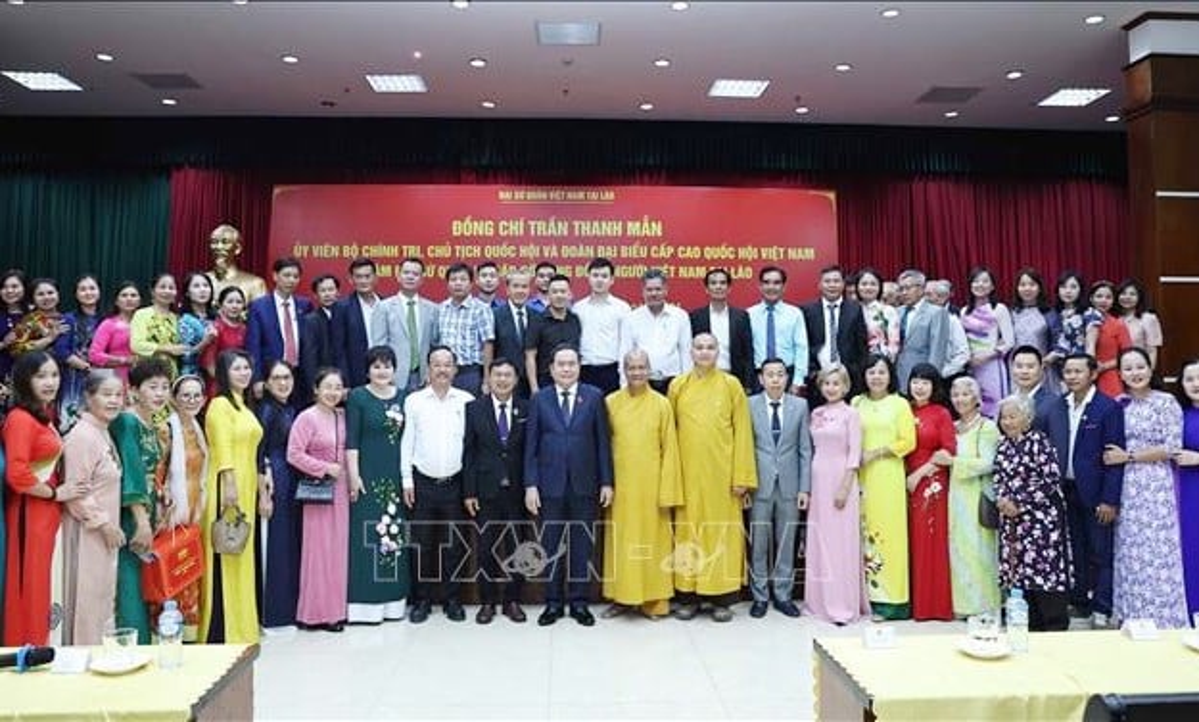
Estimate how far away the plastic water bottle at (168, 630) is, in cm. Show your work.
Endpoints: (170, 599), (170, 669)
Physical span ≈ 18.3 cm
Apparent span = 669 - 599 = 70 px
Focal length ≈ 870 px
Depth = focal length · physical span / apparent span = 870 · 18.3 / 70 = 227.4 cm
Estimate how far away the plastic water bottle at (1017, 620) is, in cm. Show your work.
Endpoints: (1016, 588), (1018, 653)
Physical span ≈ 18.2 cm
Apparent span = √((1018 - 1016)² + (653 - 588)²) = 65 px
Depth = focal length · physical span / apparent span = 870 · 18.2 / 65 = 243.6 cm
